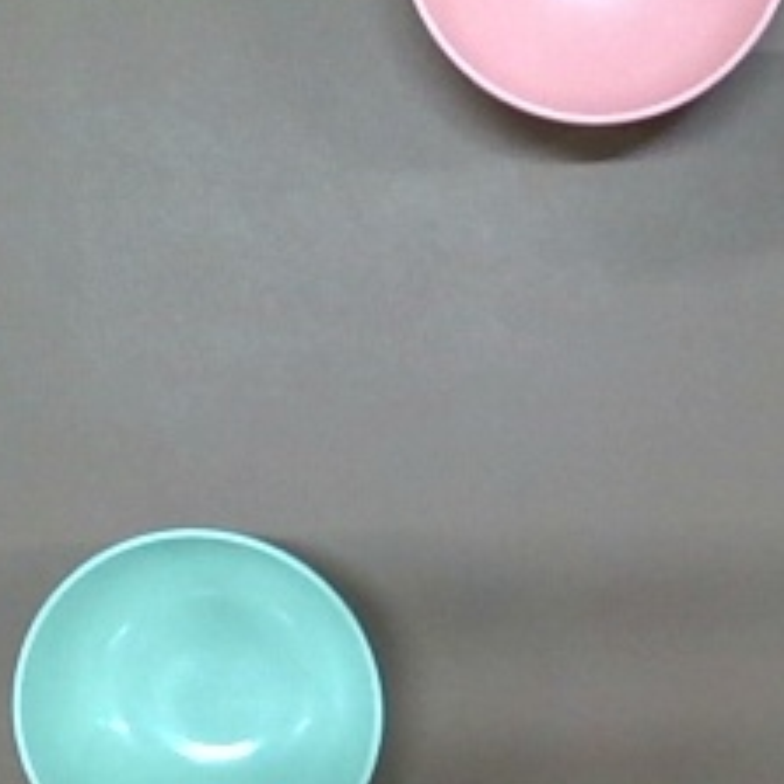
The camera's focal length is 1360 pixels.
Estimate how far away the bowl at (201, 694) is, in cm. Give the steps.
True span ~ 13.7 cm
Edges: (15, 708), (379, 708)
Apparent span = 379 - 15 = 364 px
Depth = focal length * true span / apparent span = 1360 * 13.7 / 364 = 51.2 cm
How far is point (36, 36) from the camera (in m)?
0.511
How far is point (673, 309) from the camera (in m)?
0.524
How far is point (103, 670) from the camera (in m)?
0.534
